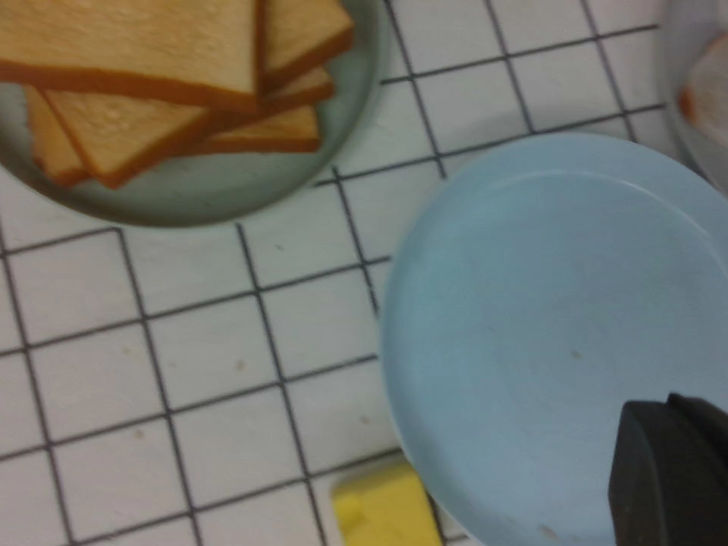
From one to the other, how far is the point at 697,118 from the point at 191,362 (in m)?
0.261

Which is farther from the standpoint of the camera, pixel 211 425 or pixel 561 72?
pixel 561 72

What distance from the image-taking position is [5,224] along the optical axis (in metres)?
0.302

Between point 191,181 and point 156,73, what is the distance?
0.227 ft

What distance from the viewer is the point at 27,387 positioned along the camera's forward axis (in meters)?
0.290

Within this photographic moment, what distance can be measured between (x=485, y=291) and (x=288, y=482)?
11.9 centimetres

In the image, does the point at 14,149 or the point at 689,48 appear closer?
the point at 14,149

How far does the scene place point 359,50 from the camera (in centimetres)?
31.8

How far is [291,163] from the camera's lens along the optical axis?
0.309 m

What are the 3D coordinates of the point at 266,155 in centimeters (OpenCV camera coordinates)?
(-4.4, -5.3, 31.2)

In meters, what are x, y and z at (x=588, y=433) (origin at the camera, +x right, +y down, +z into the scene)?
(0.099, 0.071, 0.297)

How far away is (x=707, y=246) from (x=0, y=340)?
1.028ft

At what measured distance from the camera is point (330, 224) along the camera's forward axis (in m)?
0.310

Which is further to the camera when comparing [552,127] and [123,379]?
[552,127]

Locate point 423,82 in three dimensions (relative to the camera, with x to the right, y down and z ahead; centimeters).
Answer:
(2.8, -9.1, 32.7)

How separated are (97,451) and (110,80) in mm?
148

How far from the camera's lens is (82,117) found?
0.255m

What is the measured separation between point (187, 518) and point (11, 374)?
0.308 feet

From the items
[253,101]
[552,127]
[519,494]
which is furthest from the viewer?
[552,127]

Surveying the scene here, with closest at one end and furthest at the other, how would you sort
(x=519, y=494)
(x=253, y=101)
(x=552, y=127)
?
(x=253, y=101), (x=519, y=494), (x=552, y=127)

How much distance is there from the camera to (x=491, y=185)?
0.309 meters

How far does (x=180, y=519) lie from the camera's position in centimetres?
28.4

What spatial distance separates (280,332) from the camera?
300 mm
